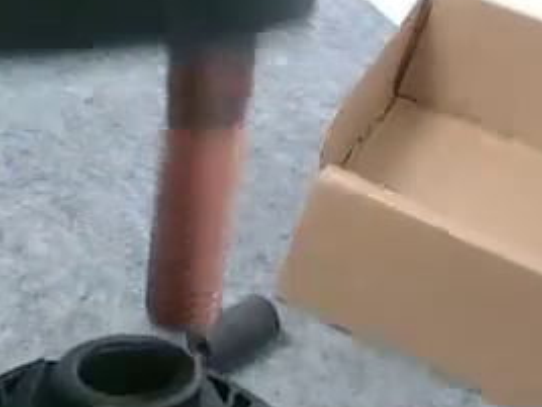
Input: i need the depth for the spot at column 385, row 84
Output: 44.5 cm
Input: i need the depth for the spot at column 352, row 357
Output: 35.0 cm
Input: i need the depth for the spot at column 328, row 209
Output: 34.7 cm
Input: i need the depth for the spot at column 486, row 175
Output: 44.3 cm
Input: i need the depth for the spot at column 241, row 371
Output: 33.4 cm
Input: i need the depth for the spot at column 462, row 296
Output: 33.6 cm
